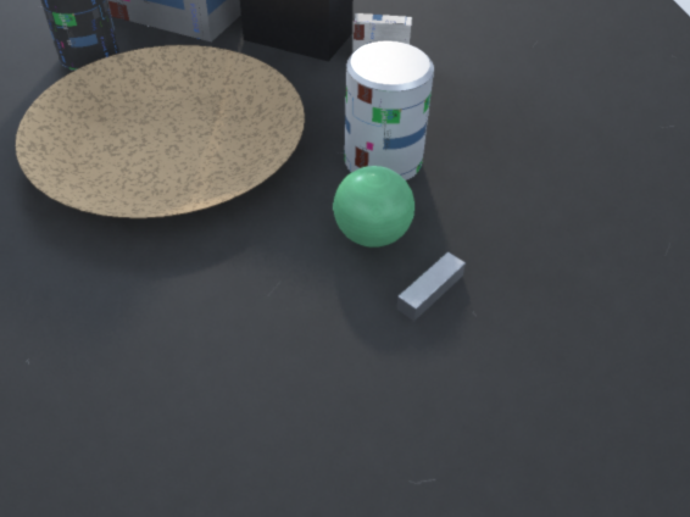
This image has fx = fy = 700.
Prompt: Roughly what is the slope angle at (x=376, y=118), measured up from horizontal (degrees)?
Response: around 90°

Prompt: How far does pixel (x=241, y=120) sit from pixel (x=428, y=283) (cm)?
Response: around 28.3 cm

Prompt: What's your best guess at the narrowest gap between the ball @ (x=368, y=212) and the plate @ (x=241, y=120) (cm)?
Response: around 6.5 cm

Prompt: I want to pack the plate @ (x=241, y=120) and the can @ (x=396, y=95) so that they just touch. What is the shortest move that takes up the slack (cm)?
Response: around 4.1 cm

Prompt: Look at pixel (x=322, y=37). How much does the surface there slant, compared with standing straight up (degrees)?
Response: around 0°

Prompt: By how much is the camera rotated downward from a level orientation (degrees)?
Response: around 48°

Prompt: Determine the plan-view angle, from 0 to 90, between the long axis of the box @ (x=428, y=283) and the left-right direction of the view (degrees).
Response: around 47°

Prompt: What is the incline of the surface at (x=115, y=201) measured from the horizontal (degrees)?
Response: around 28°

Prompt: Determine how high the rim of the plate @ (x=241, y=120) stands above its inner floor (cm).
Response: around 2.6 cm

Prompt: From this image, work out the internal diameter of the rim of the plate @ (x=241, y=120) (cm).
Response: around 26.3 cm

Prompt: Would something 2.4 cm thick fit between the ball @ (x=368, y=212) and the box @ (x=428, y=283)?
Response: yes

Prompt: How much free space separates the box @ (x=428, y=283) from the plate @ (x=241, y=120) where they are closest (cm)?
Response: around 16.1 cm

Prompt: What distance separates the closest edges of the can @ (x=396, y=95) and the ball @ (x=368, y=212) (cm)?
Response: around 2.8 cm

